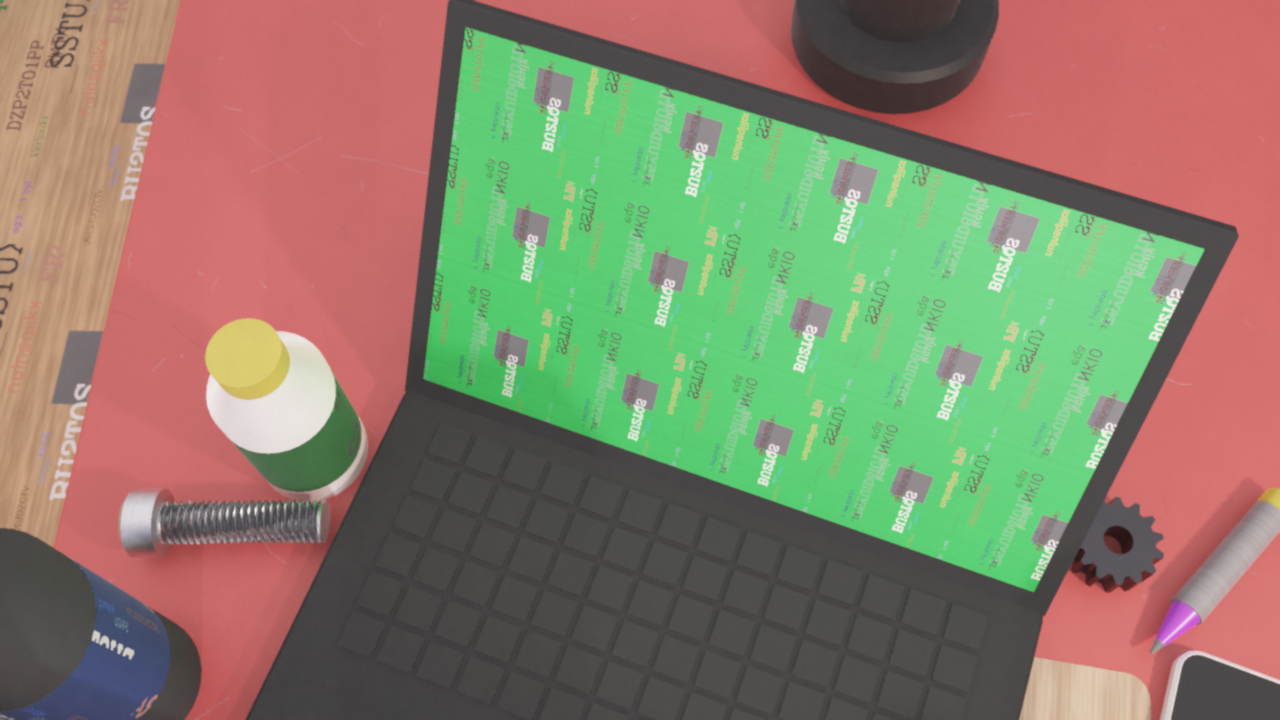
**Question:** how far apart the marker seen at [1222, 569] and the bottle seen at [284, 410]
(in centimeters)
**Answer:** 41.3

**Question:** For this image, determine the depth of the bolt seen at [215, 522]. (in centimeters)
**Answer:** 55.8

**Question:** How far is the marker seen at [1222, 569] from me, looking through this camera (centimeters)?
**Answer:** 55.2

**Question:** Where along the depth axis is the bottle seen at [284, 410], counting from the camera (centimeters)?
**Answer:** 50.7

**Question:** Tell me the distance from the viewpoint to the laptop seen at [731, 406]. (in centimeters)
**Answer:** 54.2

**Question:** Out of point [341, 16] and point [130, 587], which is closer in?
**Answer:** point [130, 587]

**Question:** What's the z-distance of point [1008, 289] from the camera (centimeters)?
**Answer:** 47.9

